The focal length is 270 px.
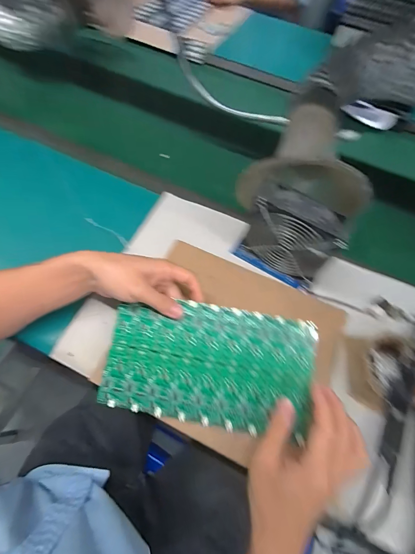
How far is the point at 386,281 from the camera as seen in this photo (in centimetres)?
42.1

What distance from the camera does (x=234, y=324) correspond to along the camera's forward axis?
0.344 metres

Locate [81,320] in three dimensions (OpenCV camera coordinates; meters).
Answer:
(-0.178, 0.061, 0.381)

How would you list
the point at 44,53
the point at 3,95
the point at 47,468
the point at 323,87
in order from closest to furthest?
the point at 323,87 → the point at 47,468 → the point at 3,95 → the point at 44,53

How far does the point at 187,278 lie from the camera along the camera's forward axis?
13.87 inches

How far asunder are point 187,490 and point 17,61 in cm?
103.6

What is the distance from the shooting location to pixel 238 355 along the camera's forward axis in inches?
13.29

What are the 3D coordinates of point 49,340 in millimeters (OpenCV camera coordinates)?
(-218, 88, 372)

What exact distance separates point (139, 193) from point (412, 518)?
582 mm

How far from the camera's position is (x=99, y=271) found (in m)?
0.324

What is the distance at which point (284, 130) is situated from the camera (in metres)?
0.435

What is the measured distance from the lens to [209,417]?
325 millimetres

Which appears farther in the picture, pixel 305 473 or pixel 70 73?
pixel 70 73

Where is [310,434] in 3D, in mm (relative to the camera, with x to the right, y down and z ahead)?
(103, 156, 269)

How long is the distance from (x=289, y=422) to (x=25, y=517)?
1.032 ft

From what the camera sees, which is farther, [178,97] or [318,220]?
[178,97]

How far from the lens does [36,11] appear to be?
20.12 inches

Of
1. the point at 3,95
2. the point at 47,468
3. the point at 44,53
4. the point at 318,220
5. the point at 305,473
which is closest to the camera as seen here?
the point at 305,473

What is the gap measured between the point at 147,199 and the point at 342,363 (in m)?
0.413

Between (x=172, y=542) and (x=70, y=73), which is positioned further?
(x=70, y=73)

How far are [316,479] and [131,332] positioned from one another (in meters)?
0.246

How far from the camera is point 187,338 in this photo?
0.343 meters

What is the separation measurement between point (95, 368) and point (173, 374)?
0.104 meters
